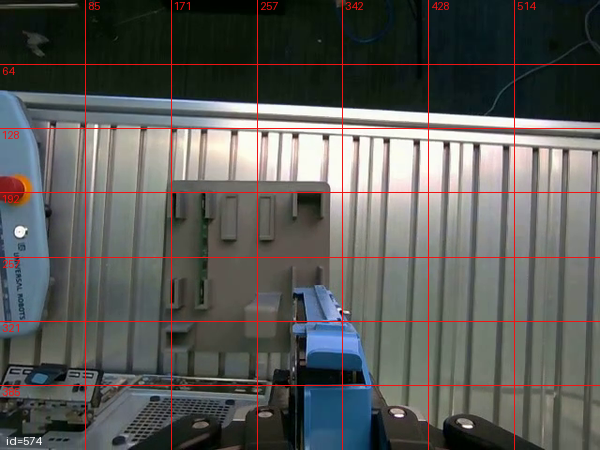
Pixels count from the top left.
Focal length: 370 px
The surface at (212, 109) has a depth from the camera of 19 in.
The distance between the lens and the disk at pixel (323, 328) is 5 in.
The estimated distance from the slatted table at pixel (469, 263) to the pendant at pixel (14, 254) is 22 in.
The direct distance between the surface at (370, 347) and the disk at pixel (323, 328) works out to 15 in.
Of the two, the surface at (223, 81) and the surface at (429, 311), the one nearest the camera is the surface at (429, 311).
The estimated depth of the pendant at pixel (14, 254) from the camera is 17 in.
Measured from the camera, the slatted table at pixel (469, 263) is 19 in away.
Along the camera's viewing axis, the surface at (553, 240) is 19 in out.
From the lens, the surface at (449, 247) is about 19 in away.
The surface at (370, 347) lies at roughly 19 in from the camera.
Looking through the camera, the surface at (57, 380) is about 13 in away.
